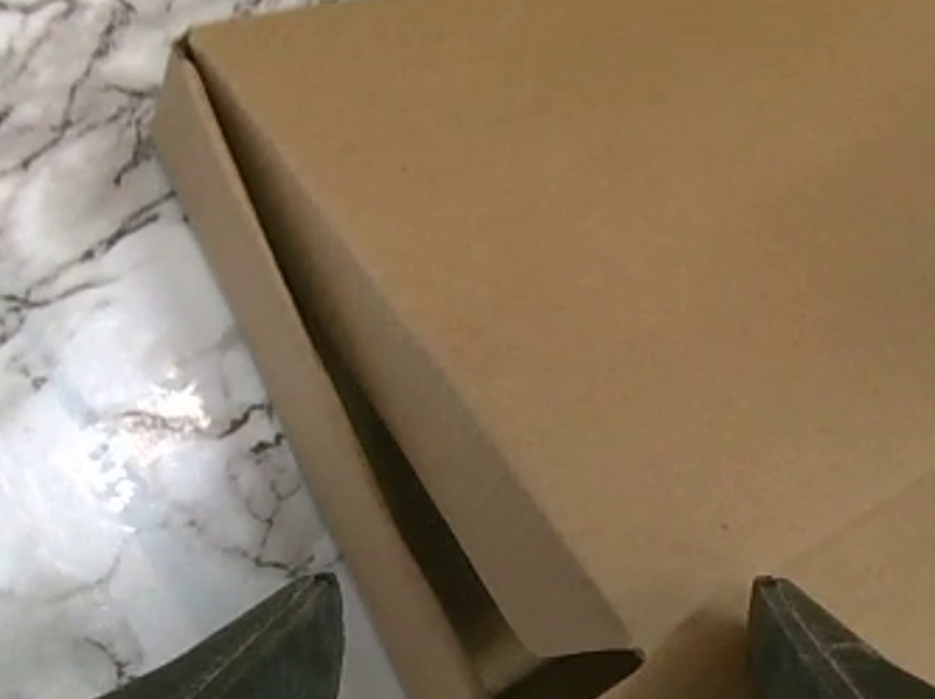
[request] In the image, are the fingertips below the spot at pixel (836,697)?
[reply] No.
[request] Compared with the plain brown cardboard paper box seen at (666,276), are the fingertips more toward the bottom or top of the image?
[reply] Bottom.
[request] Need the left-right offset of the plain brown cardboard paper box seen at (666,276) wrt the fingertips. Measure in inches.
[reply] Right: 0.8 in.
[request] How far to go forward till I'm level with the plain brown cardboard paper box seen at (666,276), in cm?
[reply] About 6.0 cm.
